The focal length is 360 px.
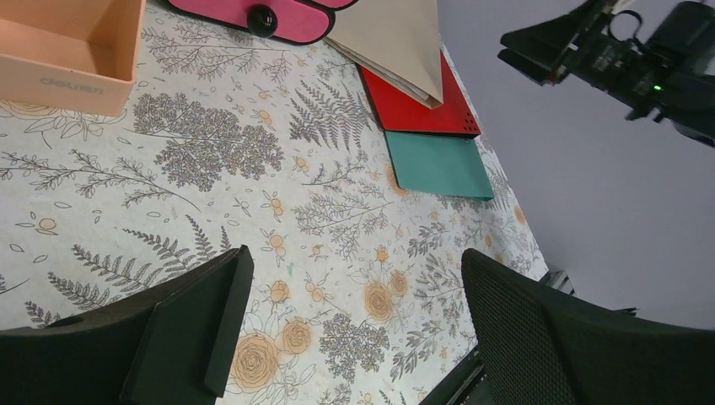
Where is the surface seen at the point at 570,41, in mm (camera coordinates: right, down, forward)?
(262, -204, 446)

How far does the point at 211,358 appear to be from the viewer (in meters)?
0.108

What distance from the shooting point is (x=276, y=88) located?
39.1cm

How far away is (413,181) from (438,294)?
15.3 centimetres

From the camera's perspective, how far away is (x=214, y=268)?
0.375ft

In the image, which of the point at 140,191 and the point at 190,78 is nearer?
the point at 140,191

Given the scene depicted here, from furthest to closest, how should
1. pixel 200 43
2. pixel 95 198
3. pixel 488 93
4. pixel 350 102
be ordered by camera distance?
pixel 488 93 > pixel 350 102 > pixel 200 43 > pixel 95 198

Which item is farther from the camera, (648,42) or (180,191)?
(648,42)

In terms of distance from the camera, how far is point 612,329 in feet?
0.204

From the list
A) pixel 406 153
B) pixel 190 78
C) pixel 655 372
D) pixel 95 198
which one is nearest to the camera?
pixel 655 372

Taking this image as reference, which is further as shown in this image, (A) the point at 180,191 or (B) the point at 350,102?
(B) the point at 350,102

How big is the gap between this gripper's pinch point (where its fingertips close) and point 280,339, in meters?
0.174

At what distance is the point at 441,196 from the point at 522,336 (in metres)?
0.459

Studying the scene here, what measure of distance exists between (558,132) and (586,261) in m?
0.278

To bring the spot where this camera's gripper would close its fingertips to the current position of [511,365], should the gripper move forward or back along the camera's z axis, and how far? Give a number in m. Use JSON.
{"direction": "back", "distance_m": 0.051}

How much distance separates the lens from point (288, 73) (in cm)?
41.2

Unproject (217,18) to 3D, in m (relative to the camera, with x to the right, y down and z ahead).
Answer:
(-0.139, -0.183, 0.350)

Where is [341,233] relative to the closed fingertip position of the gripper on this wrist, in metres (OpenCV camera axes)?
(-0.017, 0.009, 0.226)

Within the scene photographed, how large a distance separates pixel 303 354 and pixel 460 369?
0.222m

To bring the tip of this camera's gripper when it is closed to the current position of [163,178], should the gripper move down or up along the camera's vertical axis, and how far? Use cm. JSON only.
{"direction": "up", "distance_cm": 4.0}

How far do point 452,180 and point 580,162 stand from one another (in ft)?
1.138

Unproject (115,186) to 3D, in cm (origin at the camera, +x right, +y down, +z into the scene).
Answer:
(-16.8, -1.3, 24.8)

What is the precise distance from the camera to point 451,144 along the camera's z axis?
1.981 feet

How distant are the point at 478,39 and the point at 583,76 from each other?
0.396 m

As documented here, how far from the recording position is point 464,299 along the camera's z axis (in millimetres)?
483

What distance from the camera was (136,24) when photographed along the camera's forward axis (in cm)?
23.6

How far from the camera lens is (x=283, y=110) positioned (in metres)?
0.385
